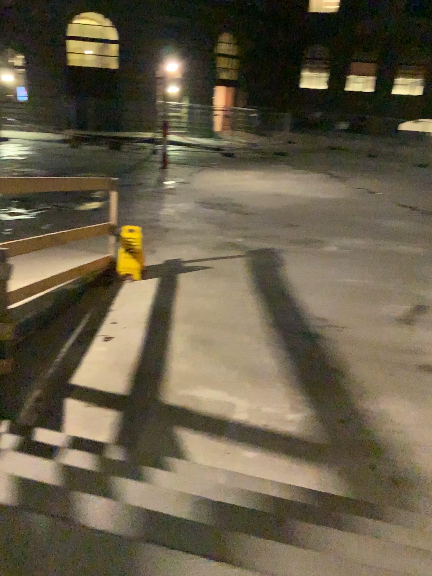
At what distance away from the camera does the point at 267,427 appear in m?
3.44

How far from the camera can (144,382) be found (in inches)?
153

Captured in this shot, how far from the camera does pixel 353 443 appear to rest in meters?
3.32

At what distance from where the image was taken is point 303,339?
4.68 metres

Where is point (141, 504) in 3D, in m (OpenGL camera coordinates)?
(-0.31, -0.93, -1.99)

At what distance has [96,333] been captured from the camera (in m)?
4.56

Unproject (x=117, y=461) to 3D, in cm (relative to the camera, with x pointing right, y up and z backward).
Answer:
(-53, -96, -256)

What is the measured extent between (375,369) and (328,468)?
4.75 feet

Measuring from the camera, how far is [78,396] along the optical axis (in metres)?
3.62

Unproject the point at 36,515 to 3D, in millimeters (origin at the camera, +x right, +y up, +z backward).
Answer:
(-640, -834, -1704)

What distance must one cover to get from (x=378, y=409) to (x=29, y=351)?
2931 mm

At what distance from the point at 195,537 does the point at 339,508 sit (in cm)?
99

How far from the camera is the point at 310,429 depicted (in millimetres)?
3439

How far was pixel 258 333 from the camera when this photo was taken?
4.76 m

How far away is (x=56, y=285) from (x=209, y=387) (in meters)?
1.95

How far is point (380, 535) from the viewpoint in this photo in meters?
2.07

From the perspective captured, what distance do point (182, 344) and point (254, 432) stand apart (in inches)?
52.5

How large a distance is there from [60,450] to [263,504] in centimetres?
112
